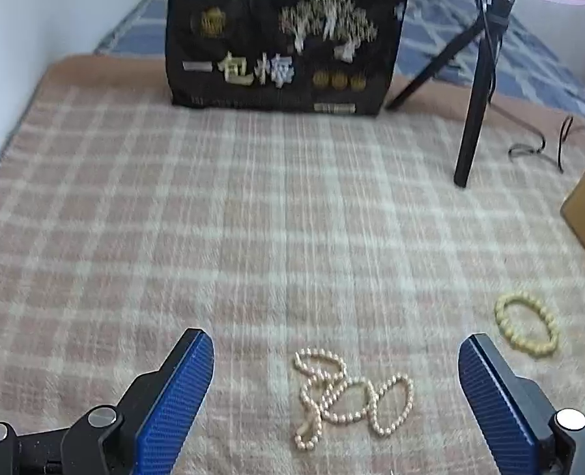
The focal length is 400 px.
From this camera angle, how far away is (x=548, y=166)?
42.4 centimetres

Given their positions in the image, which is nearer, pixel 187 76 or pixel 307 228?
pixel 307 228

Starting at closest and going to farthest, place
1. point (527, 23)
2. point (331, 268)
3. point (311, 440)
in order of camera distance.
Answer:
point (311, 440)
point (331, 268)
point (527, 23)

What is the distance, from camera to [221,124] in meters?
0.386

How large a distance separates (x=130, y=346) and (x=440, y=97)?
1.514 feet

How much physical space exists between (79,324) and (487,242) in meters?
0.334

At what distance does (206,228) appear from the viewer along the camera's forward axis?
302mm

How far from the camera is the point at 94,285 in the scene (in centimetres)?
25.7

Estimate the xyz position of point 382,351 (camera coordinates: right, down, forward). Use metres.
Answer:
(0.059, 0.076, 0.256)

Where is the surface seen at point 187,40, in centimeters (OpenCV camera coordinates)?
(-10.5, -18.8, 34.6)

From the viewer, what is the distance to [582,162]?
1.458ft

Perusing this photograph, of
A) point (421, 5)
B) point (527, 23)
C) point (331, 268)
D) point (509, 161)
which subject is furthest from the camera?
point (527, 23)

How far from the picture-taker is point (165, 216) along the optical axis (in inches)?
11.99

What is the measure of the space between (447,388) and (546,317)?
0.392 feet

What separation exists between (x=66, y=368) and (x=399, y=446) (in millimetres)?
212

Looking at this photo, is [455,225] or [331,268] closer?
[331,268]

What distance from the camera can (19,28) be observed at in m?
0.317

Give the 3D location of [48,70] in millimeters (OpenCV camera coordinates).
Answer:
(-307, -202, 399)

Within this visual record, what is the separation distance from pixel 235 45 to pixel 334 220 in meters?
0.197

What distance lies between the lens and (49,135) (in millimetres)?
350

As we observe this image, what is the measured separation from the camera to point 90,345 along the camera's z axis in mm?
229

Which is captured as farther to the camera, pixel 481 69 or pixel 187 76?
pixel 187 76

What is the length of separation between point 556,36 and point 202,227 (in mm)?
1900
